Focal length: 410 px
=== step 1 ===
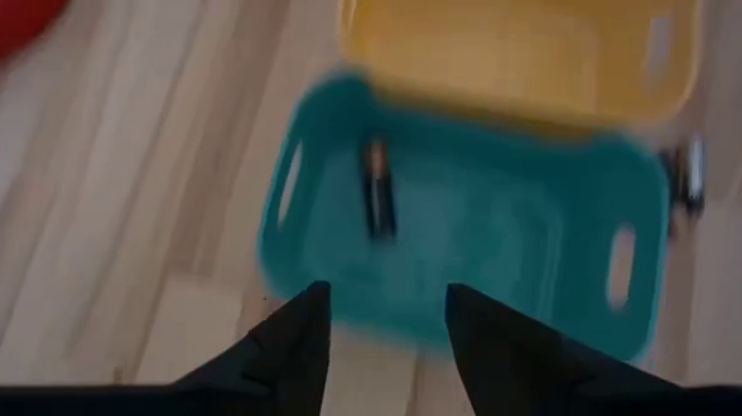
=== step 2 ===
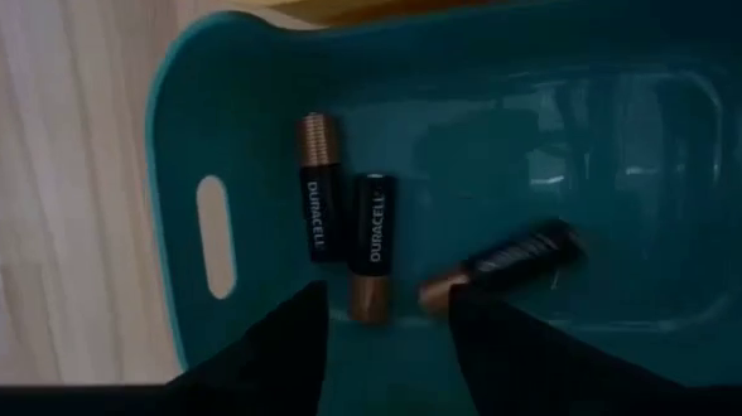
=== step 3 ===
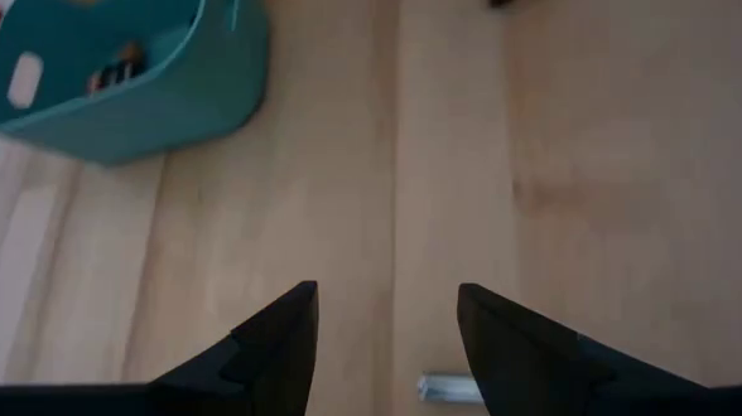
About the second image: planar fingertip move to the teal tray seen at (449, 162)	2.1 cm to the right, 3.1 cm up
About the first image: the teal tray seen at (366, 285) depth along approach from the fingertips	8.9 cm
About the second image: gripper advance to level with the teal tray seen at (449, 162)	3.1 cm
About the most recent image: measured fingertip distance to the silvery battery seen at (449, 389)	5.7 cm
